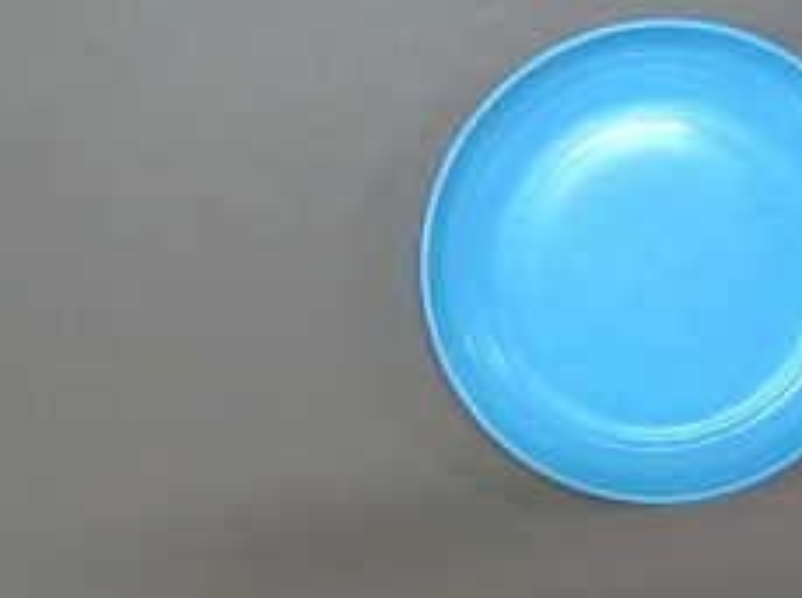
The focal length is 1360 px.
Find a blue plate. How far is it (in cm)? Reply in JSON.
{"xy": [667, 225], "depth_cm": 56.8}
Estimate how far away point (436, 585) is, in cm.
60.4
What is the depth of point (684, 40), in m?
0.547
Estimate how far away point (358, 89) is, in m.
0.568
